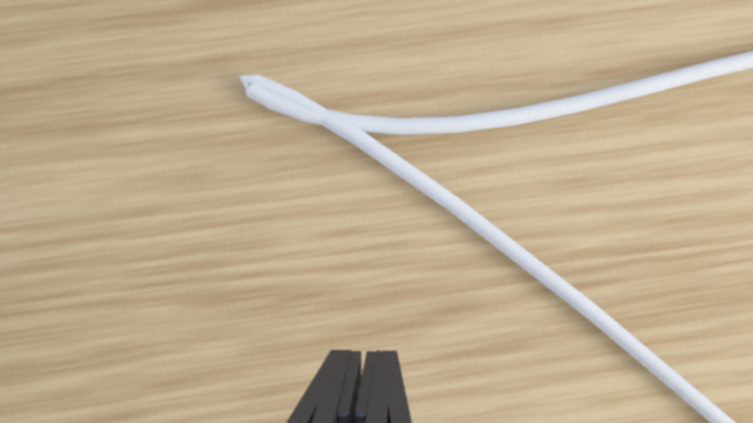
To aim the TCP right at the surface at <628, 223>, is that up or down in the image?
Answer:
up
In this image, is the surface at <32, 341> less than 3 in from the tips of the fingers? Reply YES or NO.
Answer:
NO
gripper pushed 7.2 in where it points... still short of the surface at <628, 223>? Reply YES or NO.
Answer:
NO
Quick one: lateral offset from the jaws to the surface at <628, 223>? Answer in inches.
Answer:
right: 3.3 in
